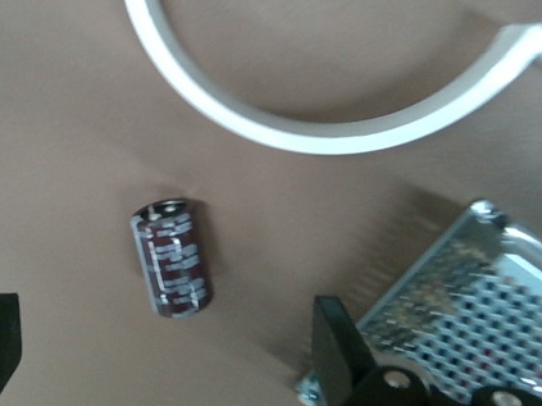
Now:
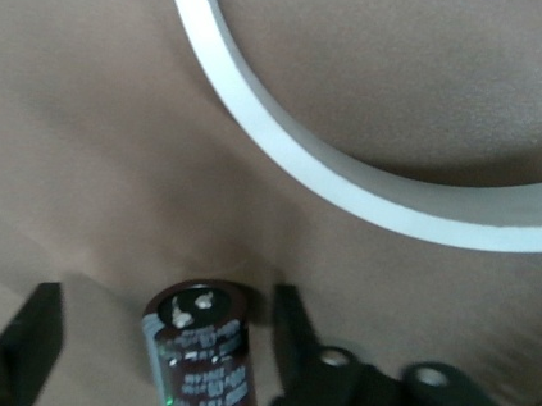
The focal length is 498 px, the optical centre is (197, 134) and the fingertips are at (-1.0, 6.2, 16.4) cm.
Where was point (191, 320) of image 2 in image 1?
[160, 216]
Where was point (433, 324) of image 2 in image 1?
[327, 220]
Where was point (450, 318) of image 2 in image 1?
[337, 215]
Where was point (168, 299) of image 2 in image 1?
[147, 208]
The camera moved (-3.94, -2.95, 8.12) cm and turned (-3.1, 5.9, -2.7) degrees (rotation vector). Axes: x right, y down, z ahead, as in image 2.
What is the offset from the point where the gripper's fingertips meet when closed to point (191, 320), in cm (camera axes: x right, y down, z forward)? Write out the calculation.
In image 1: (160, 216)
Lens distortion: small
With the camera's turn undone = (160, 216) rotated by (3.1, -5.9, 2.7) degrees = (105, 186)
Parallax in y = 186 − 320 = -134 px
Pixels from centre = 186 − 134 = 52 px
Depth = (focal length × move down − pixels from centre × move ahead) / parallax = (498 × (-2.95) − 52 × 8.12) / (-134) = (-1469.1 − 422.24) / (-134) = -1891.34 / (-134) = 14.1 cm
Right of the camera = (x − centre x) × depth / focal length = (191 − 197) × 14.1 / 498 = -0.2 cm
Down from the camera = (y − centre y) × depth / focal length = (320 − 134) × 14.1 / 498 = 5.3 cm
Offset = (right, down, depth) − fingertips = (-0.2, 5.3, 14.1) − (-1.0, 6.2, 16.4) = (0.8, -0.9, -2.3) cm
Between the fingers? maybe
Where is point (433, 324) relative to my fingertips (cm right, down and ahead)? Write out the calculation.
In image 1: (327, 220)
Lens distortion: small
With the camera's turn undone = (327, 220) rotated by (3.1, -5.9, 2.7) degrees = (269, 196)
Parallax in x = 269 − 433 = -164 px
Pixels from centre = 269 − 197 = 72 px
Depth = (focal length × move right − pixels from centre × move ahead) / parallax = (498 × (-3.94) − 72 × 8.12) / (-164) = (-1962.12 − 584.64) / (-164) = -2546.76 / (-164) = 15.5 cm
Right of the camera = (x − centre x) × depth / focal length = (433 − 197) × 15.5 / 498 = 7.3 cm
Down from the camera = (y − centre y) × depth / focal length = (324 − 134) × 15.5 / 498 = 5.9 cm
Offset = (right, down, depth) − fingertips = (7.3, 5.9, 15.5) − (-1.0, 6.2, 16.4) = (8.3, -0.3, -0.9) cm
Between the fingers? no
